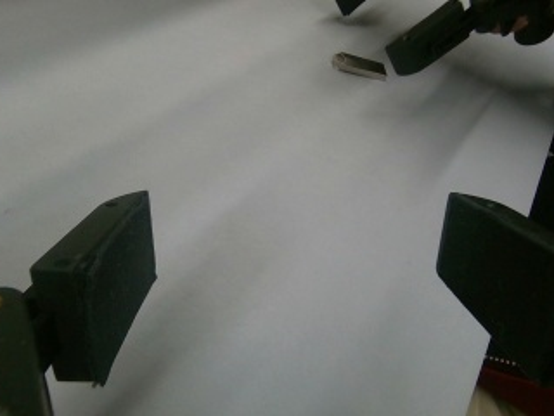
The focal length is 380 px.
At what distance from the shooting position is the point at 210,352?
136mm

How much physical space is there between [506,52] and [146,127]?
1.089 feet

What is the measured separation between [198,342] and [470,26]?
0.206 m

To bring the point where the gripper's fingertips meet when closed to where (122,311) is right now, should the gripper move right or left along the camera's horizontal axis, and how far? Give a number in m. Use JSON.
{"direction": "left", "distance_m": 0.039}

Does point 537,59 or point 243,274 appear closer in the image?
point 243,274

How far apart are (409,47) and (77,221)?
0.614ft

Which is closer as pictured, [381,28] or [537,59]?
[381,28]

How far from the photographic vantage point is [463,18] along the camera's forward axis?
203 millimetres

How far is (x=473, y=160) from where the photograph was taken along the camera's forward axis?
9.87 inches

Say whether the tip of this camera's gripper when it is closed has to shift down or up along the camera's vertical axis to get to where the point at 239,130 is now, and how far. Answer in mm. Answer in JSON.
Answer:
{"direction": "up", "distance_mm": 42}

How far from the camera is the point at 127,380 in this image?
0.402 feet

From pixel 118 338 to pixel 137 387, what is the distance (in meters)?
0.054

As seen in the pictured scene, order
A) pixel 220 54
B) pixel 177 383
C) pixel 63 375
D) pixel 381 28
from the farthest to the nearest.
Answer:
1. pixel 381 28
2. pixel 220 54
3. pixel 177 383
4. pixel 63 375

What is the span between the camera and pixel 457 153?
248mm

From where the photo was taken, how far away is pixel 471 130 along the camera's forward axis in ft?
0.875

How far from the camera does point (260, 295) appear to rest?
154mm

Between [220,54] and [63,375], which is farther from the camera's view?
[220,54]

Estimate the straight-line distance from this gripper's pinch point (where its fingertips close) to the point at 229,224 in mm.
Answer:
59

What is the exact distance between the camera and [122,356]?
0.125 m

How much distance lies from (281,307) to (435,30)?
16.6 centimetres

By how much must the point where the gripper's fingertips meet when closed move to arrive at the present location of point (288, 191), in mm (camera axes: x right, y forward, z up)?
(1, 73, 10)

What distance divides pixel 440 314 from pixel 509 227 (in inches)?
4.66

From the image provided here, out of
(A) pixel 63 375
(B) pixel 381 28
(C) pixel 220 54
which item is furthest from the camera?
(B) pixel 381 28

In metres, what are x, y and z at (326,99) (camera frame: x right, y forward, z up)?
(0.029, 0.228, 0.065)

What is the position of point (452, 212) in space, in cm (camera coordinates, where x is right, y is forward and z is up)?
(4.3, 9.4, -0.1)

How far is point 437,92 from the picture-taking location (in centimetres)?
27.4

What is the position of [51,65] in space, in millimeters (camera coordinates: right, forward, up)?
(-106, 170, 67)
